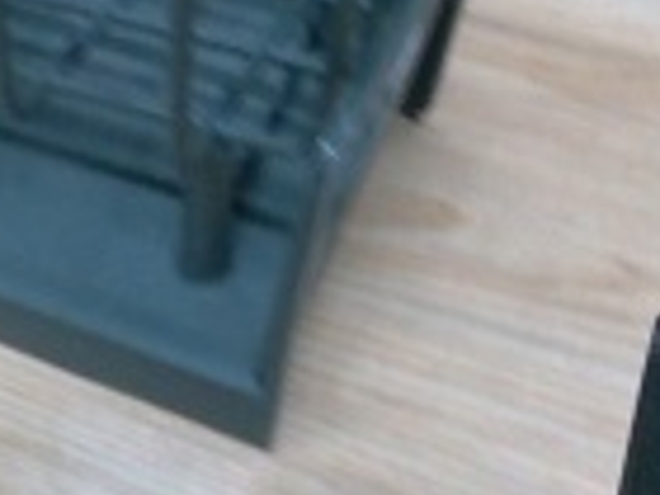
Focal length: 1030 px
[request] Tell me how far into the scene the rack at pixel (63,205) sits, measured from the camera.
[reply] 17.3 centimeters
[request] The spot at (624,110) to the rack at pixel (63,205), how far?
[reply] 12.8 centimeters
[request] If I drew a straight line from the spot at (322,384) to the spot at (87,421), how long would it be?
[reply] 4.1 centimeters
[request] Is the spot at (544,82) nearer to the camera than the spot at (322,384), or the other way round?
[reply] The spot at (322,384)
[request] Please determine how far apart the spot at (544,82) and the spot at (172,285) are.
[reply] 11.4 centimeters
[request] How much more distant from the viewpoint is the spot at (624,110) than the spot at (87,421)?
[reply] 7.6 centimeters
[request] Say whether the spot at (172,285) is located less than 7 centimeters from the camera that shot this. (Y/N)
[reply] N
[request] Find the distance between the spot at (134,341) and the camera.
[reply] 16.2 centimeters
